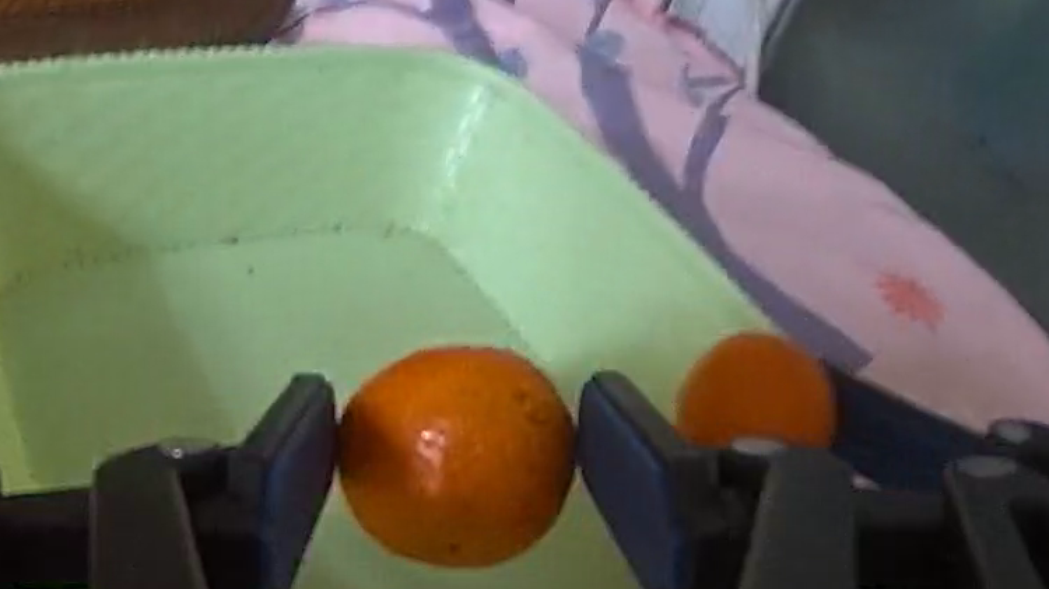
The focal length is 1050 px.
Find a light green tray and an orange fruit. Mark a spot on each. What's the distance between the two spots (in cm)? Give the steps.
Light green tray: pixel (133, 245), depth ≈ 26.0 cm
Orange fruit: pixel (451, 441), depth ≈ 13.2 cm
Difference across the image ≈ 8.6 cm
Depth difference = 26.0 - 13.2 = 12.8 cm
Distance = √(difference across the image² + depth difference²) = √(8.6² + 12.8²) = 15.4 cm
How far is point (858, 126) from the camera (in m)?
0.544
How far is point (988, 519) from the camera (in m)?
0.082
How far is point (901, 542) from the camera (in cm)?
8.9
